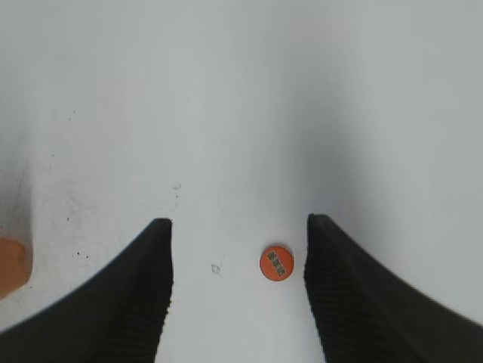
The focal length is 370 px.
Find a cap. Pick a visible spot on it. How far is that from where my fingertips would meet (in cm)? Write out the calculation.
Where the fingertips would meet: at (239, 245), depth ≈ 12.1 cm
Cap: at (276, 262), depth ≈ 31.3 cm
Ahead = object depth - fingertip depth = 31.3 - 12.1 = 19.2 cm
Right of the fingertips ≈ 2.9 cm
Down from the fingertips ≈ 5.4 cm
Straight-line distance = √(ahead² + right² + down²) = √(19.2² + 2.9² + 5.4²) = 20.2 cm
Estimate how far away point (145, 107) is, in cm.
36.6
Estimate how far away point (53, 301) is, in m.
0.345
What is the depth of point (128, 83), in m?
0.373
